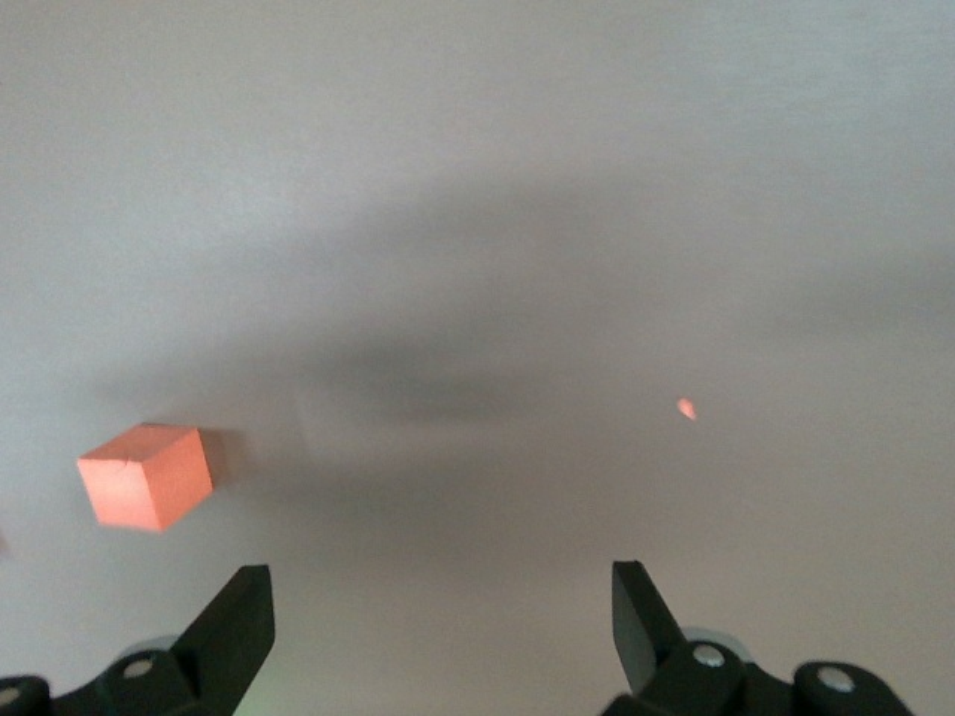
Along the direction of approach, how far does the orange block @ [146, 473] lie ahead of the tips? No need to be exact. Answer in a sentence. Counting only the direction the gripper points, the orange block @ [146, 473] is ahead of the jaw tips by 257 mm.
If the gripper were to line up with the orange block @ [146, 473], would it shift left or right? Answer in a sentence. Relative to the end effector, the orange block @ [146, 473] falls on the left.
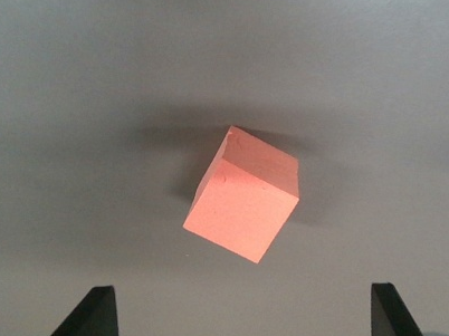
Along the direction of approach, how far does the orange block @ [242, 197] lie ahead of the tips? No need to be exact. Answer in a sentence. Counting only the direction the gripper points, the orange block @ [242, 197] is ahead of the jaw tips by 124 mm.
